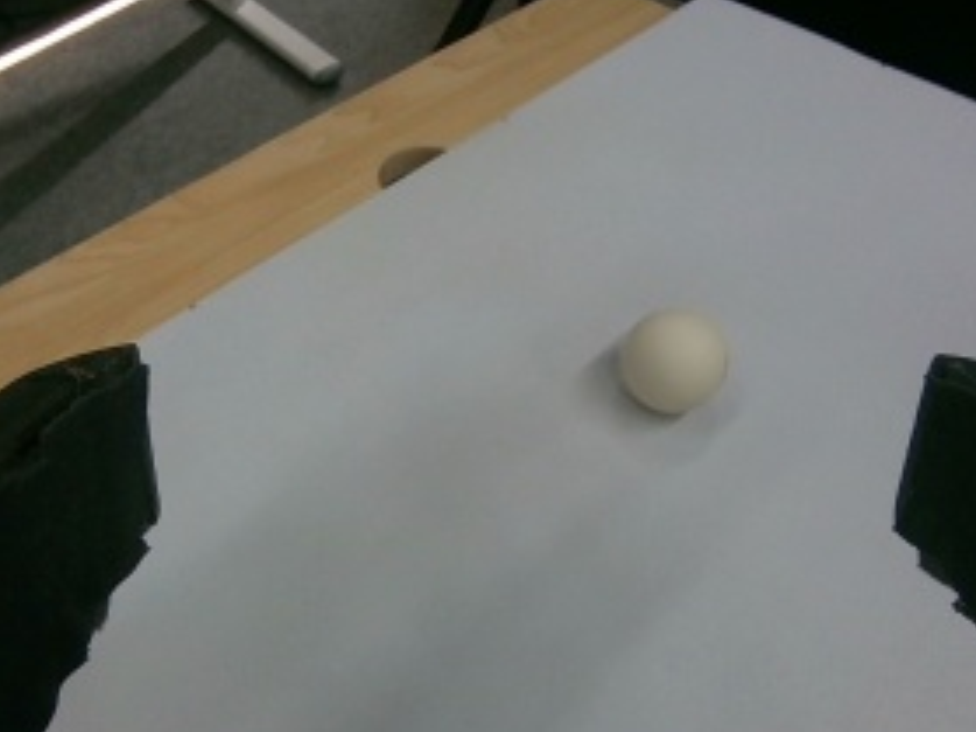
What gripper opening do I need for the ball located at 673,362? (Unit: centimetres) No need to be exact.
4cm

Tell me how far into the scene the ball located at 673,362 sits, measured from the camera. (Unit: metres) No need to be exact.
It's 0.28m away.

